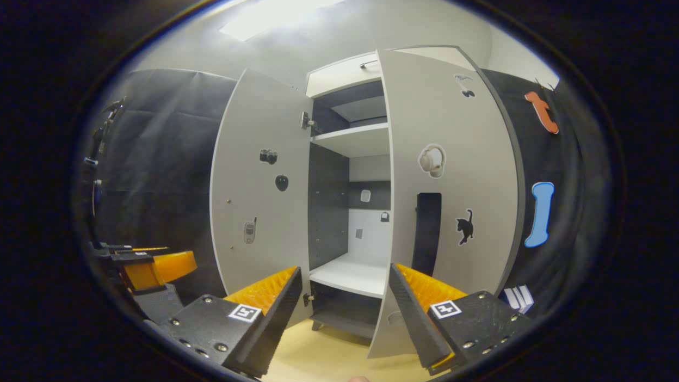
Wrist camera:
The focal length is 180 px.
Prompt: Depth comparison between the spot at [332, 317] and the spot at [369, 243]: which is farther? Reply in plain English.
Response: The spot at [369, 243] is more distant.

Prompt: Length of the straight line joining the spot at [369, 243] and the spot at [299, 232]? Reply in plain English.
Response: approx 344 mm

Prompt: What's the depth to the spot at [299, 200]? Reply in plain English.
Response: That's 433 mm.

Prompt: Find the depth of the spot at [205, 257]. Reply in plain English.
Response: Depth: 469 mm.

